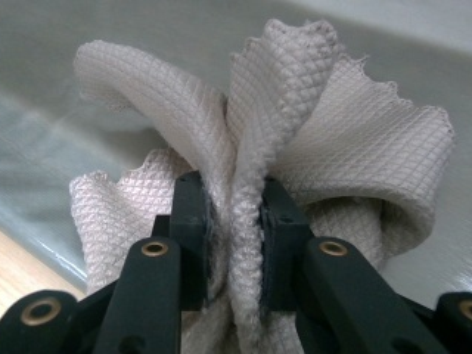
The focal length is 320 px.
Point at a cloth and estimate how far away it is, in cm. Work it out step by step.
Location: (360, 168)
Edges: (71, 186), (435, 186)
Span in the image = 435 − 71 = 364 px
Physical span ≈ 11.1 cm
Distance from the camera = focal length × physical span ÷ span in the image = 320 × 11.1 ÷ 364 = 9.8 cm
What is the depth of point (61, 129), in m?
0.147
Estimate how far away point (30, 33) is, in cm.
19.4
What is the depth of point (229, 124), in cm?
10.3
